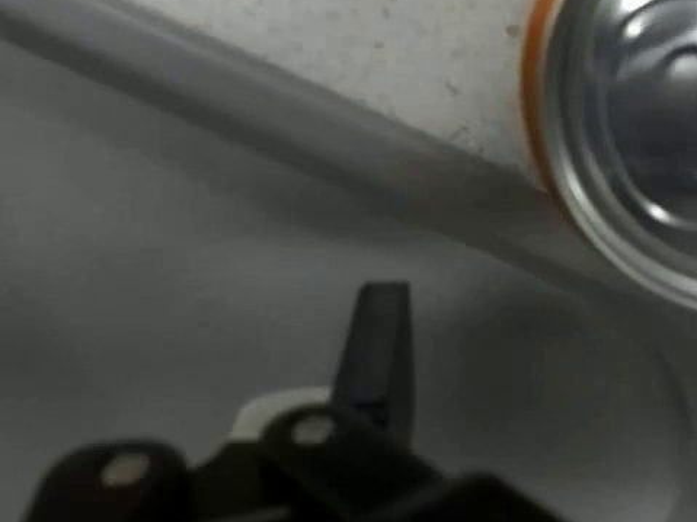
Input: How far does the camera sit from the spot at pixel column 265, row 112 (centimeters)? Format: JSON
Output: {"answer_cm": 21.8}
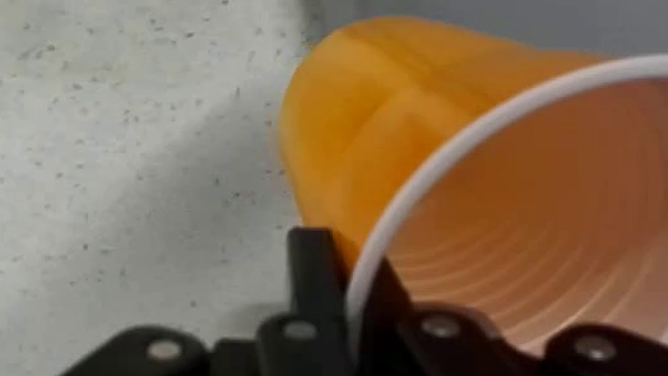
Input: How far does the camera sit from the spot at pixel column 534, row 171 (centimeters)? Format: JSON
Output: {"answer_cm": 23.4}
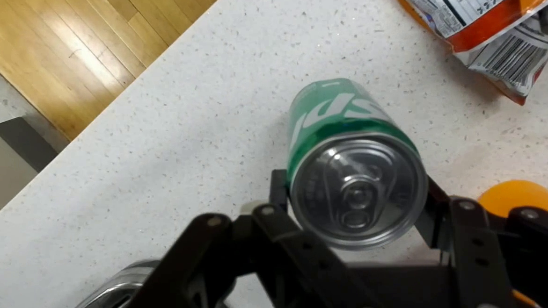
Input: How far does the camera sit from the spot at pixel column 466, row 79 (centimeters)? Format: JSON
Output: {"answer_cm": 24.2}
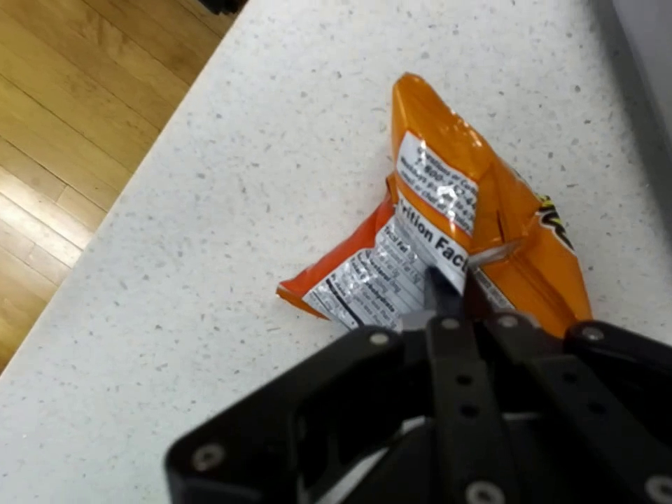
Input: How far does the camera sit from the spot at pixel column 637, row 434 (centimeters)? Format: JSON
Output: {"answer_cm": 8.0}
